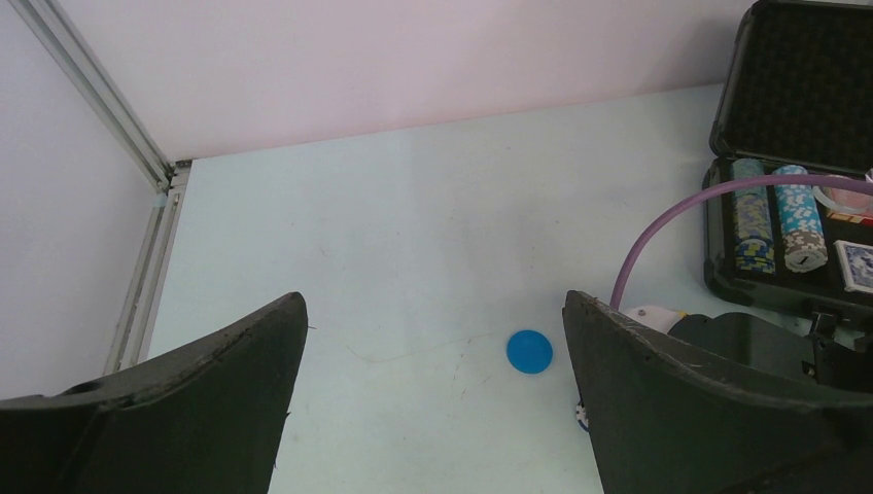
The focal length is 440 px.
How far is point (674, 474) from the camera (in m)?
0.080
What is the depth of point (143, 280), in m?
0.605
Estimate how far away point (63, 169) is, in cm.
52.5
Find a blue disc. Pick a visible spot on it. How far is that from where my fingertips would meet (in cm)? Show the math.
Where the fingertips would meet: at (434, 301), depth: about 14.9 cm
Blue disc: at (528, 347), depth: about 49.1 cm
Forward = object depth - fingertip depth = 49.1 - 14.9 = 34.2 cm
Right of the fingertips: about 10.1 cm
Down from the fingertips: about 9.2 cm
Distance = sqrt(forward^2 + right^2 + down^2) = sqrt(34.2^2 + 10.1^2 + 9.2^2) = 36.8 cm
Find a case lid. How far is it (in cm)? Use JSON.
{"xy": [795, 107], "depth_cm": 57.1}
